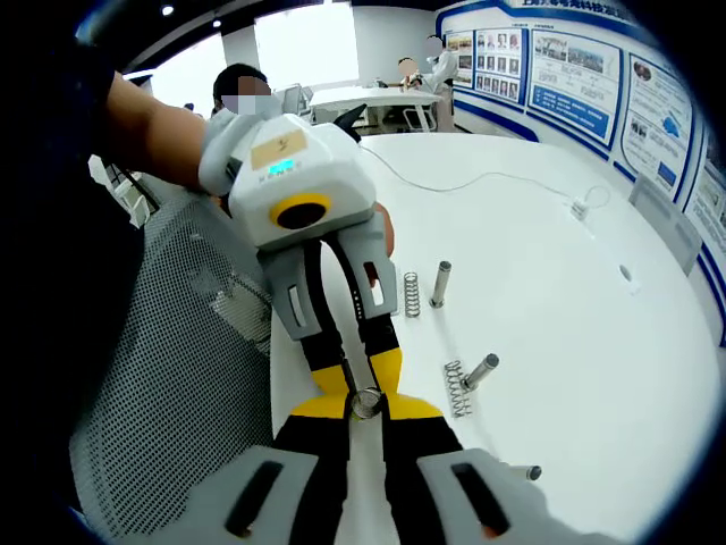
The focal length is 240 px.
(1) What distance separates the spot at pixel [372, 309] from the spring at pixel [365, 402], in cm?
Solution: 5.5 cm.
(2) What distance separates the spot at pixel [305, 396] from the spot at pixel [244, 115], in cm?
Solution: 21.8 cm.
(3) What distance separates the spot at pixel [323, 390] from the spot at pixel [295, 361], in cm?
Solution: 9.3 cm.
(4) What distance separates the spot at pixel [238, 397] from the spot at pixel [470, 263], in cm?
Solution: 30.9 cm.
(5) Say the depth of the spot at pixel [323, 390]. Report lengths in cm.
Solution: 13.9 cm.
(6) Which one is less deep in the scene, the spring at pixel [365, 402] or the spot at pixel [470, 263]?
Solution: The spring at pixel [365, 402].
